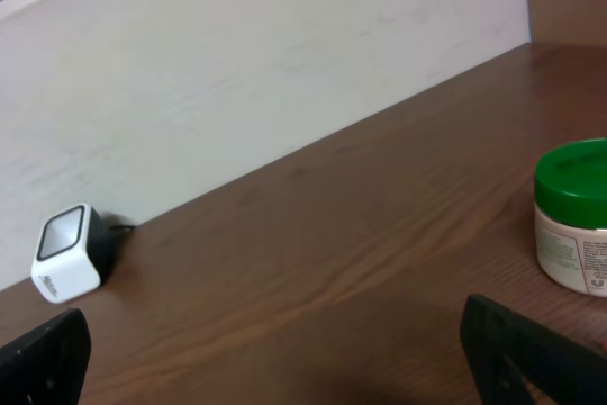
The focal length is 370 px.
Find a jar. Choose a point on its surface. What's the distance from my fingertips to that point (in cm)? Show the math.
Where the fingertips would meet: at (268, 335), depth ≈ 9.5 cm
Jar: at (582, 173), depth ≈ 21.8 cm
Ahead = object depth - fingertip depth = 21.8 - 9.5 = 12.3 cm
Right of the fingertips ≈ 18.9 cm
Down from the fingertips ≈ -5.1 cm
Total distance = √(ahead² + right² + down²) = √(12.3² + 18.9² + (-5.1)²) = 23.1 cm
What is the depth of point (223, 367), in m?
0.307
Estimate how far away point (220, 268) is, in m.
0.422
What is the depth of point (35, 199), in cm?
57.4
